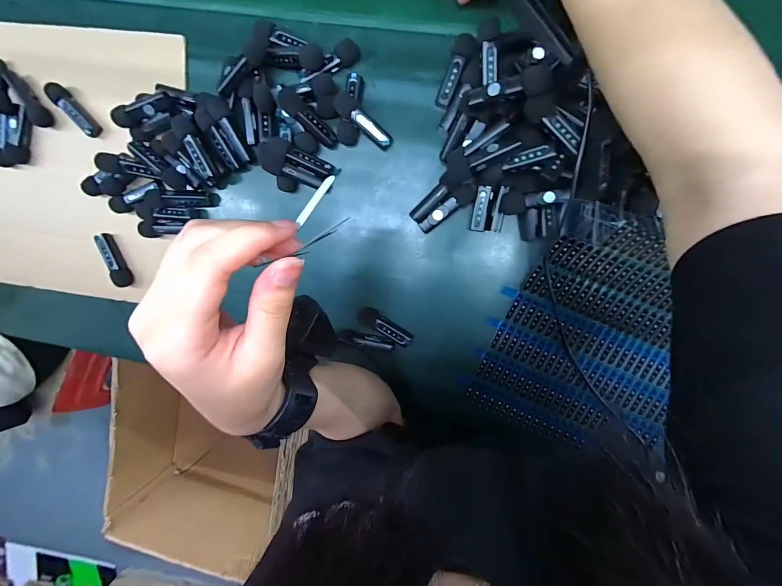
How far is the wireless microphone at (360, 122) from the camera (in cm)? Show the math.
Edge pixels: (336, 95), (386, 149)
Physical size across the line of sight ~ 7.5 cm
Size in the image = sqrt((386 - 336)**2 + (149 - 95)**2) = 74 px
Focal length ~ 340 px
Depth = focal length * physical size / size in the image = 340 * 7.5 / 74 = 34.5 cm
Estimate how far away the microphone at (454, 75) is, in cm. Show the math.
Edge pixels: (470, 34), (442, 108)
Physical size across the line of sight ~ 7.7 cm
Size in the image = sqrt((470 - 442)**2 + (108 - 34)**2) = 79 px
Depth = focal length * physical size / size in the image = 340 * 7.7 / 79 = 33.1 cm
